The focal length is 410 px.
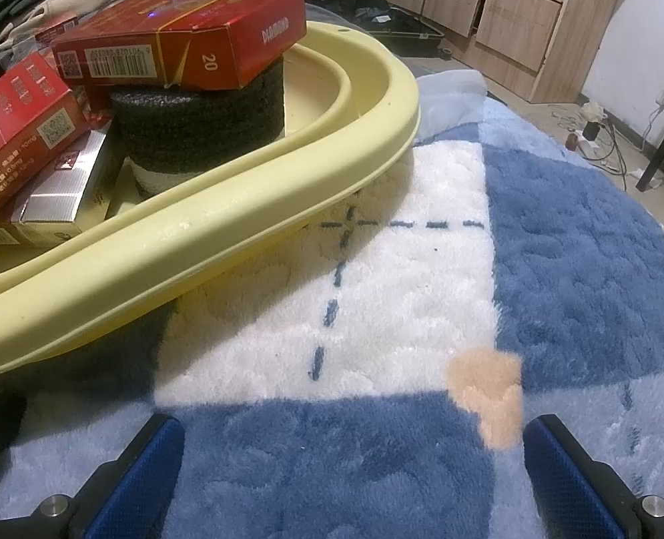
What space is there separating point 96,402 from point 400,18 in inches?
72.28

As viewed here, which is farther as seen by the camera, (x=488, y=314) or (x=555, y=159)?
(x=555, y=159)

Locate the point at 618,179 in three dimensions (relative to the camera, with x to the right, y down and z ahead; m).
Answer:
(0.984, -0.336, 1.135)

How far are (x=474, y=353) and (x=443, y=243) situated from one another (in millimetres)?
43

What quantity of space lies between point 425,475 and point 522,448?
1.18 inches

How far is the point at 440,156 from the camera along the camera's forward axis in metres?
0.172

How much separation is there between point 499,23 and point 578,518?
1.793 metres

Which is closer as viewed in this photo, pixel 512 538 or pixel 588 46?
pixel 512 538

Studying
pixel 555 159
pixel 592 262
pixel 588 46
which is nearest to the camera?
pixel 592 262

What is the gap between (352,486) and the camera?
0.096 m

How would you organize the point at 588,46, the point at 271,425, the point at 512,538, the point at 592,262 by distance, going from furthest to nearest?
the point at 588,46 → the point at 592,262 → the point at 271,425 → the point at 512,538

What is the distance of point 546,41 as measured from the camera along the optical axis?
4.036 ft

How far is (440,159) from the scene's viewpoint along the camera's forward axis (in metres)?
0.171

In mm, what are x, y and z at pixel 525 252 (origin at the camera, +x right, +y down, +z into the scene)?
(71, -7, 139)

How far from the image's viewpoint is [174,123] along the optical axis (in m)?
0.142

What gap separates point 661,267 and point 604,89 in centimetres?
187.6

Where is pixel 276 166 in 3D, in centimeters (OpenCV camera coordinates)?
(-1.8, -3.3, 12.6)

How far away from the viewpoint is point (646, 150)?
132.5cm

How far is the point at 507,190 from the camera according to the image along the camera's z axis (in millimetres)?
158

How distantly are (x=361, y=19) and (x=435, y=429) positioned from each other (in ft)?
5.557

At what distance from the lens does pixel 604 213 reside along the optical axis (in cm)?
15.2

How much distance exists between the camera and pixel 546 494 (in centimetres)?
8.4
